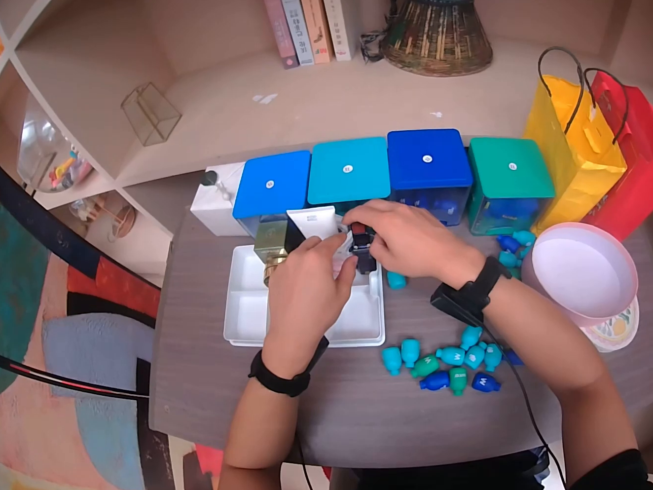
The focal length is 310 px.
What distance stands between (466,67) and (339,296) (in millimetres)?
619

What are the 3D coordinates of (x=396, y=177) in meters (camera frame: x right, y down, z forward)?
(0.099, -0.098, 0.422)

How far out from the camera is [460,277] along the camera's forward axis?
300mm

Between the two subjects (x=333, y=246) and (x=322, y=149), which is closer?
(x=333, y=246)

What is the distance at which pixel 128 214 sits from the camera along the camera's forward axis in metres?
1.50

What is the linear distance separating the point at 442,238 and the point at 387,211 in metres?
0.07

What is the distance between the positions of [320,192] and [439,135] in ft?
0.70

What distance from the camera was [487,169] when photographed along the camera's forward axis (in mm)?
392

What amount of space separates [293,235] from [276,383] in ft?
0.70

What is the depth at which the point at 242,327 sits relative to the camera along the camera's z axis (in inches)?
19.82

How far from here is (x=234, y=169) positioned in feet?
1.71

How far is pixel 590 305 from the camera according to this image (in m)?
0.34

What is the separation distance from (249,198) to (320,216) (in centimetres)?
15.2

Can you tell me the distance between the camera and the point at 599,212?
12.76 inches

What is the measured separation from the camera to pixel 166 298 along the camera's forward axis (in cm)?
56.6

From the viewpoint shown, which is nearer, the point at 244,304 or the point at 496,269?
the point at 496,269

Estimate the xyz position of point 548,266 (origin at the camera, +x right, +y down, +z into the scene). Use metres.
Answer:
(0.340, 0.035, 0.378)

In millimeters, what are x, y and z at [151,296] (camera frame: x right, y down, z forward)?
(-597, 171, 895)

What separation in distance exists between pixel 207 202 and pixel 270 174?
0.418 feet

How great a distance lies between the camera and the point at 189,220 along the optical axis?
65.5 cm
